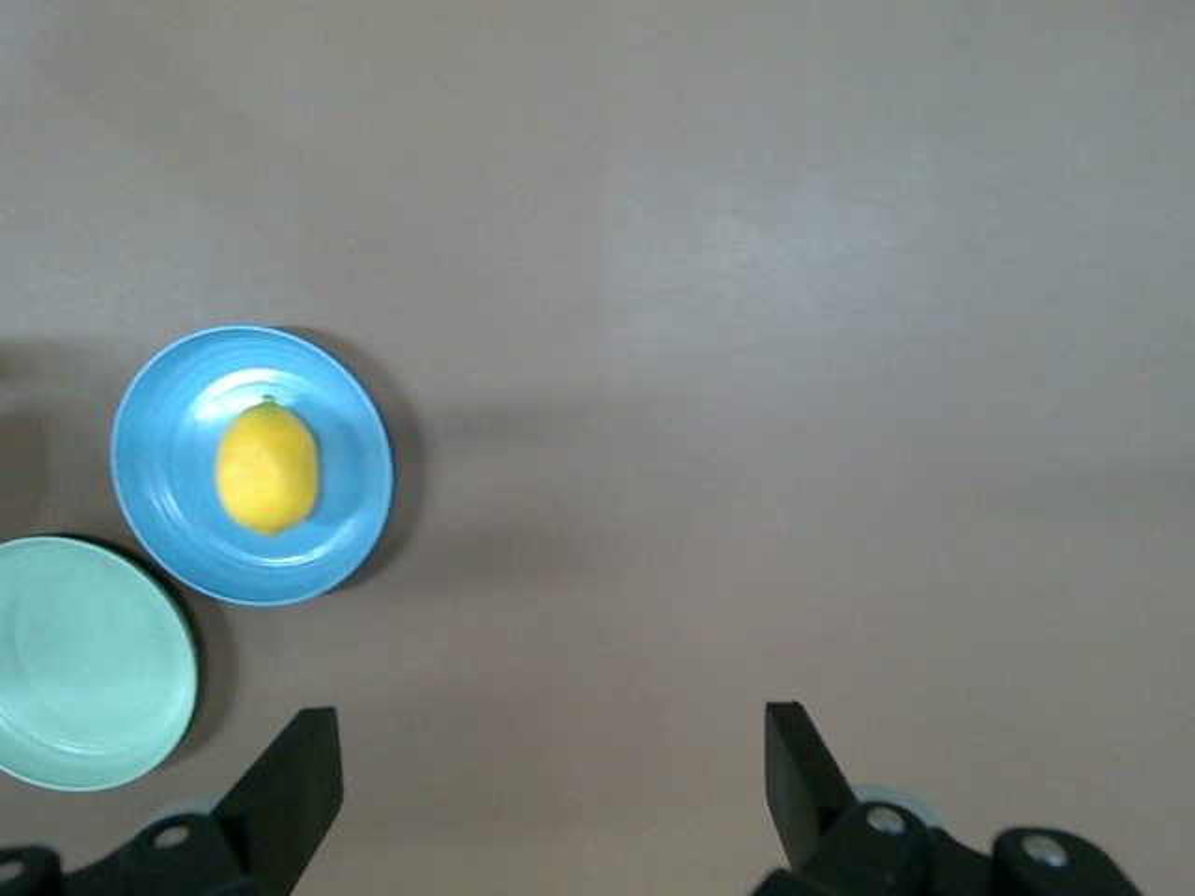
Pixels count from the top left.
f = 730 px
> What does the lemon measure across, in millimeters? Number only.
73
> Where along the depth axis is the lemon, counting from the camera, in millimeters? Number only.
459
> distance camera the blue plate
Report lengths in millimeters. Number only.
515
